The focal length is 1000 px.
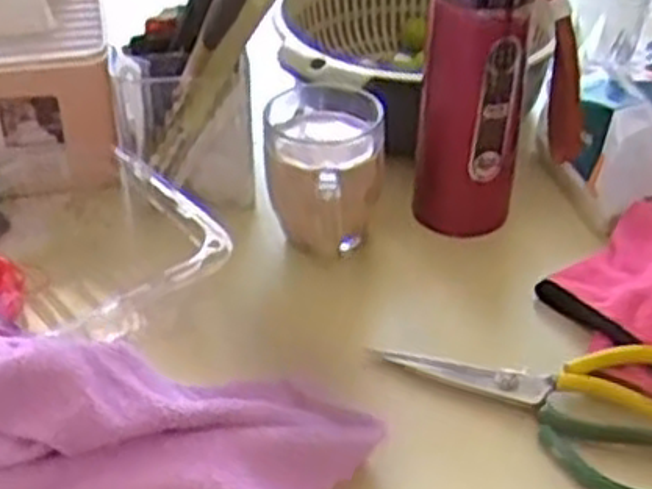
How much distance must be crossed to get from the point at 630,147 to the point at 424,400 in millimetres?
238

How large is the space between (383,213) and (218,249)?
0.143m

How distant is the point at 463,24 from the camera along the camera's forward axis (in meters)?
0.618

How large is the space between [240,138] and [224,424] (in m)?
0.264

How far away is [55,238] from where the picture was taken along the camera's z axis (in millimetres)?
683

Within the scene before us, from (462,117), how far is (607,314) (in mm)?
171

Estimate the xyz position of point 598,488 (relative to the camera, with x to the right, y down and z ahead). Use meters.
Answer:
(0.144, 0.128, 0.513)

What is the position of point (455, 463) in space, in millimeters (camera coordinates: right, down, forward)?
(70, 118, 529)

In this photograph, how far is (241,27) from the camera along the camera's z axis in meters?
0.647

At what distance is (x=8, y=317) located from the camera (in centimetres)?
58.5

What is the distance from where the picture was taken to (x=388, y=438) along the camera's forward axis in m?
0.537

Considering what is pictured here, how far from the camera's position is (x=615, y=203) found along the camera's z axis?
692mm

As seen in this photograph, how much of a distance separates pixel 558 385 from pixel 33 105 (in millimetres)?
393

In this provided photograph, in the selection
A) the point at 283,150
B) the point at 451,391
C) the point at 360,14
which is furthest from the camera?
the point at 360,14

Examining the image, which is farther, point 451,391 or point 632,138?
point 632,138

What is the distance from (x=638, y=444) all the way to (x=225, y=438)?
226mm

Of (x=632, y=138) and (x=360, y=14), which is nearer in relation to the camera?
(x=632, y=138)

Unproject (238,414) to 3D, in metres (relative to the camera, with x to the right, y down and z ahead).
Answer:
(-0.044, 0.086, 0.499)

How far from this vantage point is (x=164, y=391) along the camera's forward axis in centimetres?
49.7

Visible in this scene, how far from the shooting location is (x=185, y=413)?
48.1 cm

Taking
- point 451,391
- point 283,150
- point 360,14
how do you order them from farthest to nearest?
point 360,14, point 283,150, point 451,391

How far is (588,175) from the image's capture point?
709mm
